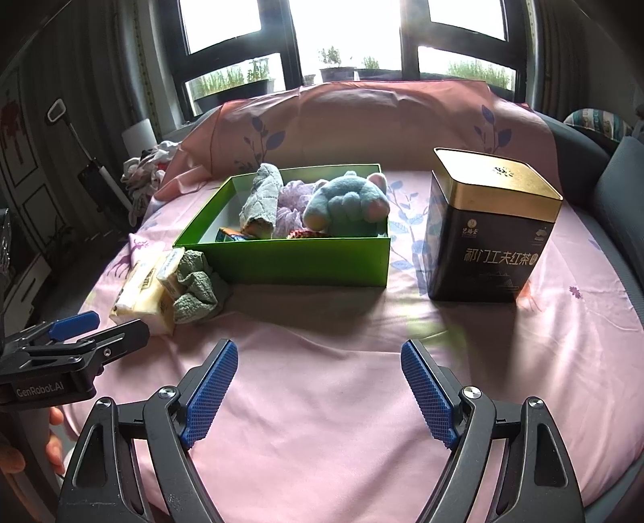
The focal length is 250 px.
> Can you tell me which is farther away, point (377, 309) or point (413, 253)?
Point (413, 253).
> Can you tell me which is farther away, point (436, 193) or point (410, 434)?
Point (436, 193).
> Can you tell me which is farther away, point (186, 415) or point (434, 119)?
Point (434, 119).
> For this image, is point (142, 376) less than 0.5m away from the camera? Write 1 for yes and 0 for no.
1
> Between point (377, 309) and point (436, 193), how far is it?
About 0.140m.
